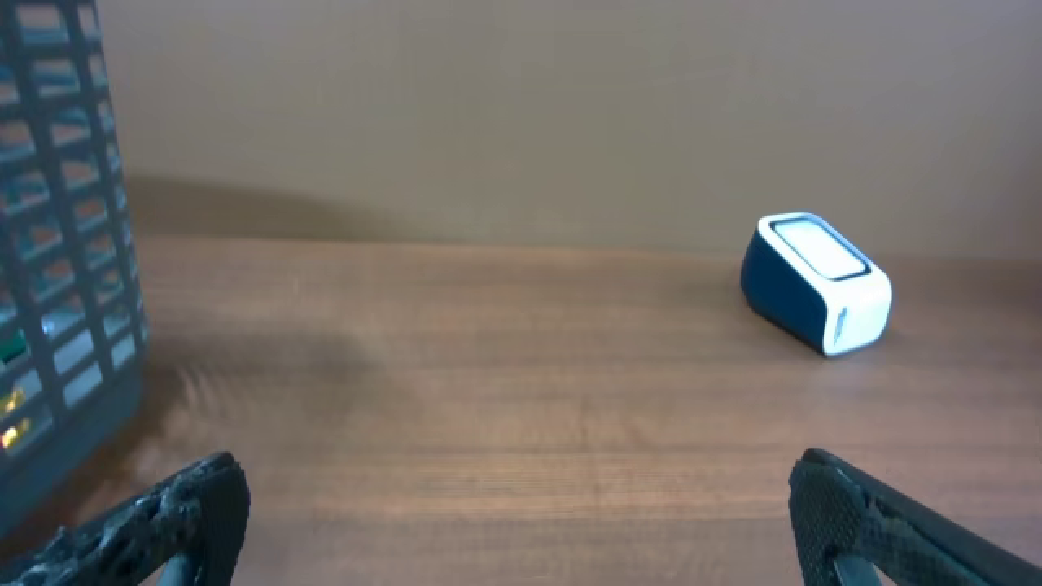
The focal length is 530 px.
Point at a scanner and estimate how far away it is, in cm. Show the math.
Location: (818, 284)
Edge pixels: (751, 241), (886, 327)
Span in the image = √((886 - 751)² + (327 - 241)²) = 160 px
Physical span ≈ 14.0 cm
Depth = focal length × physical span / span in the image = 530 × 14.0 / 160 = 46.4 cm
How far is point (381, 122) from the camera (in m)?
0.564
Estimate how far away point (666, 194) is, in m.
0.618
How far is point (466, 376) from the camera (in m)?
0.408
